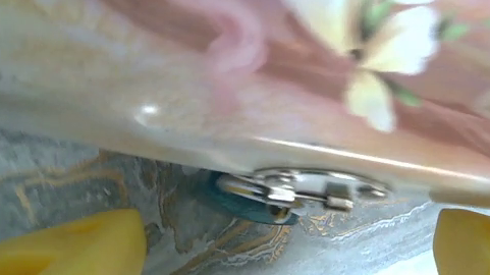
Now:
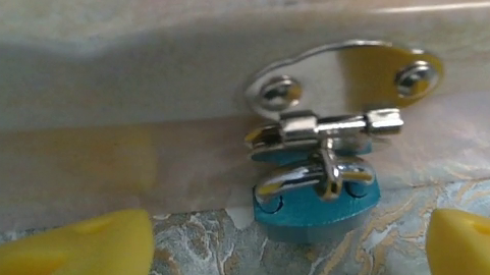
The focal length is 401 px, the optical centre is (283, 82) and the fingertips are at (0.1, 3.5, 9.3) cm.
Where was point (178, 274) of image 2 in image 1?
[125, 196]
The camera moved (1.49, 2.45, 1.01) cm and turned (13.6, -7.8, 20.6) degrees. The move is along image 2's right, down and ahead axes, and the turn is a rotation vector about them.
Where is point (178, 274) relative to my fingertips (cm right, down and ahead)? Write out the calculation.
Same point in image 1: (125, 196)
Lens distortion: small
Without the rotation = (125, 196) rotated by (-13.6, 7.8, -20.6) degrees = (241, 345)
Disparity in y = 345 − 274 = 71 px
Pixels from centre = 345 − 82 = 263 px
Depth = (focal length × move down − pixels from centre × move ahead) / disparity = (401 × 2.45 − 263 × 1.01) / 71 = (982.45 − 265.63) / 71 = 716.82 / 71 = 10.1 cm
Right of the camera = (x − centre x) × depth / focal length = (178 − 283) × 10.1 / 401 = -2.6 cm
Down from the camera = (y − centre y) × depth / focal length = (274 − 82) × 10.1 / 401 = 4.8 cm
Offset = (right, down, depth) − fingertips = (-2.6, 4.8, 10.1) − (0.1, 3.5, 9.3) = (-2.7, 1.3, 0.8) cm
Between the fingers? maybe
